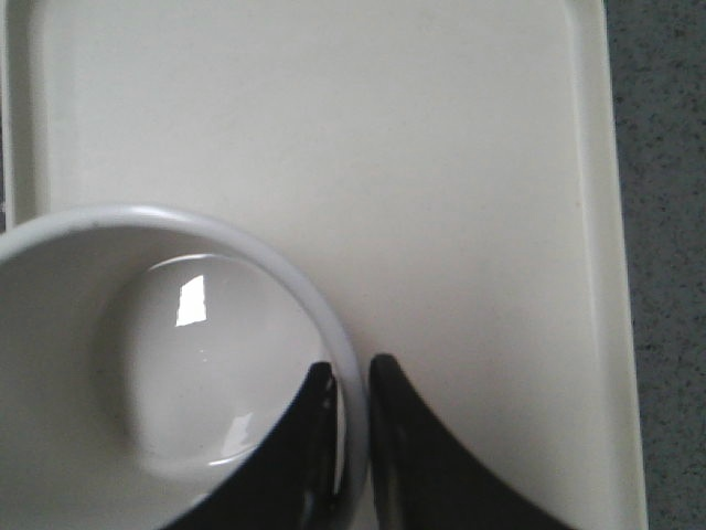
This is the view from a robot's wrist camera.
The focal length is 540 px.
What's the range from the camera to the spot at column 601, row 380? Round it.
The camera depth at the spot at column 601, row 380 is 8 inches.
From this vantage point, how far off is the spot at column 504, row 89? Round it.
The distance from the camera to the spot at column 504, row 89 is 9 inches.
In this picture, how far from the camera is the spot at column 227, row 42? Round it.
The camera sees the spot at column 227, row 42 at a depth of 8 inches.
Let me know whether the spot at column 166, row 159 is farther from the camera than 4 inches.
Yep.
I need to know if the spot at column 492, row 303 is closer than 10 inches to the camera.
Yep.
